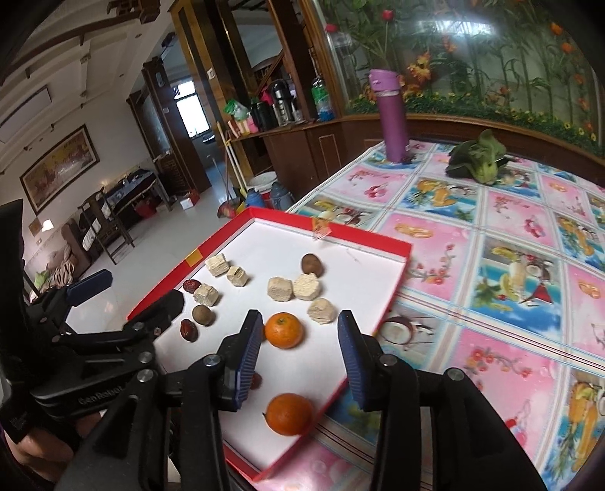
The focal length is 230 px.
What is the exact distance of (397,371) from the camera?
7.0cm

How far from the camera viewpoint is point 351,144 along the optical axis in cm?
135.9

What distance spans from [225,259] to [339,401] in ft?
0.728

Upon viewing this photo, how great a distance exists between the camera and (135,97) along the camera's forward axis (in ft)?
9.454

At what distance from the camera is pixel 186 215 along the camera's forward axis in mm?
2776

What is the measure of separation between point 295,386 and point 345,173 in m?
0.408

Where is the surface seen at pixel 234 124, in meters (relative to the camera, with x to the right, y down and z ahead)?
(-0.552, -1.116, 1.697)

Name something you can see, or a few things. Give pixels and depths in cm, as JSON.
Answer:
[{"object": "purple bottle", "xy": [391, 117], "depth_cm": 40.9}, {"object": "orange", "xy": [284, 330], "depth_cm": 18.6}, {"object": "tabletop", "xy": [491, 242], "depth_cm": 22.2}]

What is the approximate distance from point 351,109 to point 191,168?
2795mm

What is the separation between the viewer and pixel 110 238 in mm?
2801

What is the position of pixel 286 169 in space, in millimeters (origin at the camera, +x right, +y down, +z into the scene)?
(-97, -646, 1657)

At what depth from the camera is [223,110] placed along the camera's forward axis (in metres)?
1.674

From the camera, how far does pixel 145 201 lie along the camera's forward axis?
328.4 cm

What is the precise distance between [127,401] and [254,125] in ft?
5.896

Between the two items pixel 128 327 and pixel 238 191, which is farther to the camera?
pixel 238 191

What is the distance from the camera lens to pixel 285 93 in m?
1.477

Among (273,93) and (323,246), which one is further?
(273,93)

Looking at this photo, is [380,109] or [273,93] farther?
[273,93]
